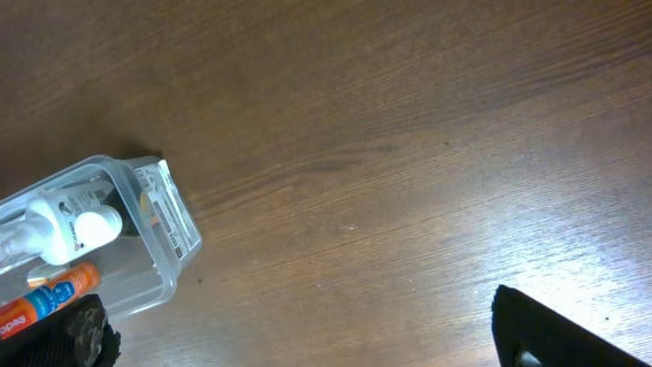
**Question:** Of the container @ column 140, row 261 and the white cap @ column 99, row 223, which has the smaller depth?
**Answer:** white cap

